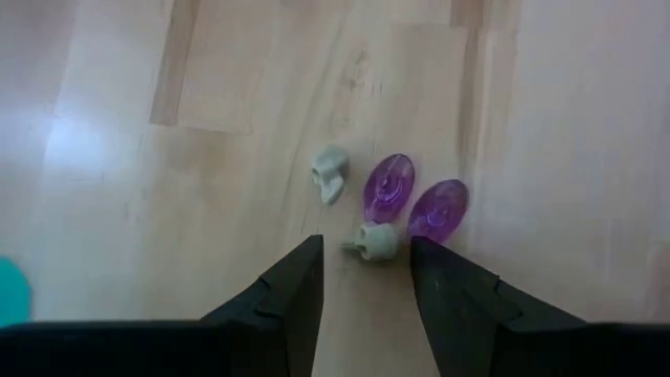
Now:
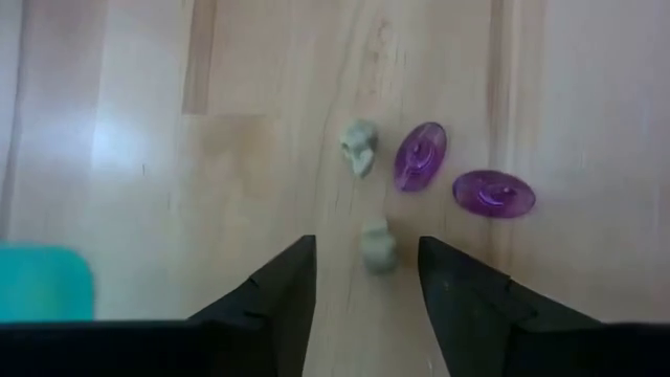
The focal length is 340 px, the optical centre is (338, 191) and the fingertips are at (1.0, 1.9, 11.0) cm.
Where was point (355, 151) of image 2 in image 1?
[324, 178]
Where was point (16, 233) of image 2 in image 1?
out of view
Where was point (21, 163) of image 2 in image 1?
out of view
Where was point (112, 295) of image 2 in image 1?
[52, 304]
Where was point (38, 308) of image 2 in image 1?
out of view
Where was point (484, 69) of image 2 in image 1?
[454, 107]
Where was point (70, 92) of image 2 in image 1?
[27, 89]
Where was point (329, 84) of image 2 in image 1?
[303, 107]
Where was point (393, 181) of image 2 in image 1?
[361, 211]
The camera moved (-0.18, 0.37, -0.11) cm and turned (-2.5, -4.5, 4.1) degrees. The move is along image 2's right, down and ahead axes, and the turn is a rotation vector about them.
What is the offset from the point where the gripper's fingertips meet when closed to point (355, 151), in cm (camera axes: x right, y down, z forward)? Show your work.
Match in image 1: (324, 178)
Lens distortion: small
Without the rotation = (324, 178) rotated by (2.5, 4.5, -4.1) degrees = (349, 163)
Parallax in y = 163 - 151 = 12 px
Pixels from centre = 163 - 191 = -28 px
Depth = (focal length * move down - pixels from centre * move ahead) / parallax = (340 * 0.37 - (-28) * (-0.11)) / 12 = (125.8 - 3.08) / 12 = 122.72 / 12 = 10.2 cm
Right of the camera = (x - centre x) * depth / focal length = (355 - 338) * 10.2 / 340 = 0.5 cm
Down from the camera = (y - centre y) * depth / focal length = (151 - 191) * 10.2 / 340 = -1.2 cm
Offset = (right, down, depth) - fingertips = (0.5, -1.2, 10.2) - (1.0, 1.9, 11.0) = (-0.5, -3.1, -0.8) cm
Between the fingers? no
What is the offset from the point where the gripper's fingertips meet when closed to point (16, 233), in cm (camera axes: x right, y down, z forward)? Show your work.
Match in image 1: out of view, so can't triangulate
Depth by eye: about 15.5 cm
Right of the camera: about -14.9 cm
Down from the camera: about 1.9 cm
Offset = (right, down, depth) - fingertips = (-14.9, 1.9, 15.5) - (1.0, 1.9, 11.0) = (-15.9, 0.0, 4.5) cm
Between the fingers? no
